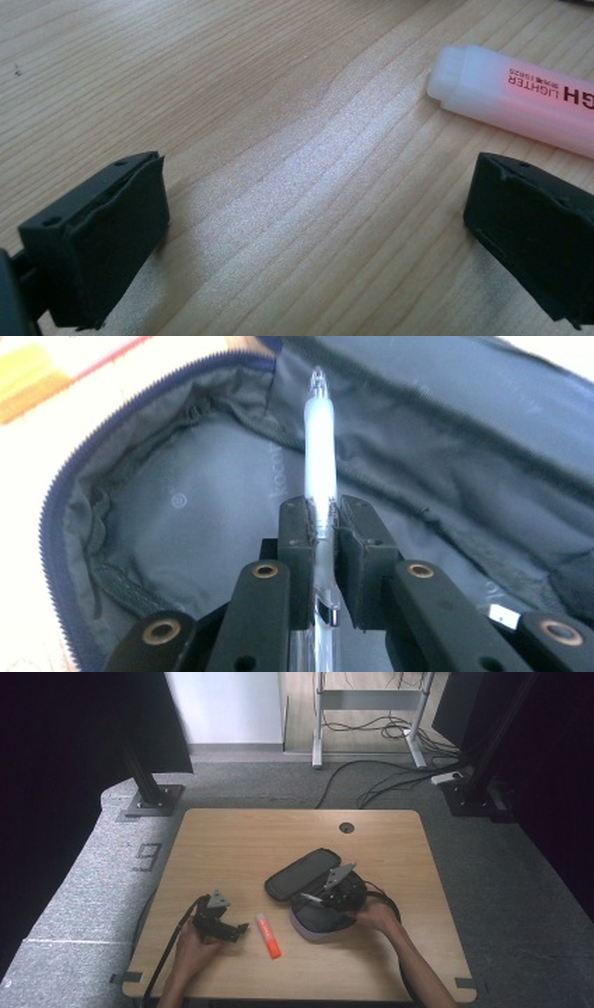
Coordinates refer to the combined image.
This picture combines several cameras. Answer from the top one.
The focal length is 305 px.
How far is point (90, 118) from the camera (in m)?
0.109
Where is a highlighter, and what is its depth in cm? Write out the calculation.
Location: (517, 90)
Endpoints: (506, 130), (529, 63)
Apparent span = sqrt((529 - 506)^2 + (130 - 63)^2) = 71 px
Physical span ≈ 2.3 cm
Distance = focal length * physical span / apparent span = 305 * 2.3 / 71 = 9.9 cm
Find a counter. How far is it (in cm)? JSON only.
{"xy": [280, 140], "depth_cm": 10.6}
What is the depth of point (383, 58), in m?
0.122
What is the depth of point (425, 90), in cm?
11.6
